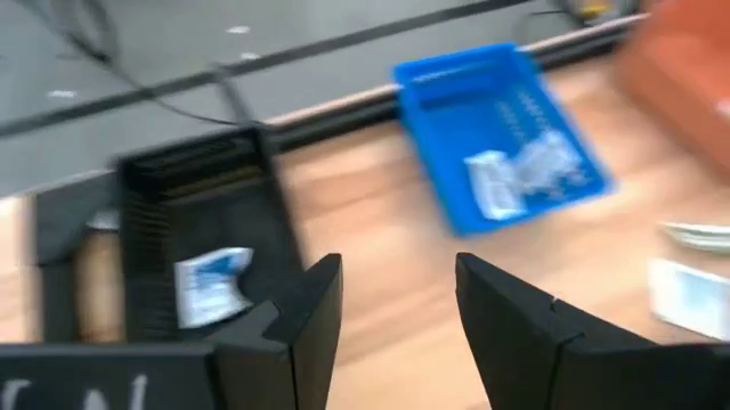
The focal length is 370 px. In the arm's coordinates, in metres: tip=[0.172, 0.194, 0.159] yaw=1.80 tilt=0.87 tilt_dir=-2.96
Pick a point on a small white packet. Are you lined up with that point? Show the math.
Small white packet: pixel (690, 292)
Where the gripper would land, going straight down: (369, 355)
Error right in the picture: about 0.247 m
Error up in the picture: about 0.045 m
Picture right, in the arm's axes = (cos(yaw), sin(yaw)) = (cos(1.80), sin(1.80)) = (-0.227, 0.974)
Picture up, in the arm's axes = (-sin(yaw), cos(yaw)) = (-0.974, -0.227)
Move = error right * picture right + error up * picture up = 0.247 * (-0.227, 0.974) + 0.045 * (-0.974, -0.227) = (-0.100, 0.230) m
Target = tip + move = (0.172, 0.194) + (-0.100, 0.230) = (0.072, 0.424) m
Distance to move = sqrt((-0.100)^2 + 0.230^2) = 0.251 m
Lined up (within 0.02 m)? 0.251 >= 0.02, so no
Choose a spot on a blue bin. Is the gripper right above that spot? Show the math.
Blue bin: pixel (454, 84)
Where the gripper would land, going straight down: (369, 355)
Error right in the picture: about 0.074 m
Error up in the picture: about 0.219 m
Picture right, in the arm's axes = (cos(yaw), sin(yaw)) = (cos(1.80), sin(1.80)) = (-0.227, 0.974)
Picture up, in the arm's axes = (-sin(yaw), cos(yaw)) = (-0.974, -0.227)
Move = error right * picture right + error up * picture up = 0.074 * (-0.227, 0.974) + 0.219 * (-0.974, -0.227) = (-0.230, 0.022) m
Target = tip + move = (0.172, 0.194) + (-0.230, 0.022) = (-0.058, 0.216) m
Distance to move = sqrt((-0.230)^2 + 0.022^2) = 0.231 m
Lined up (within 0.02 m)? 0.231 >= 0.02, so no
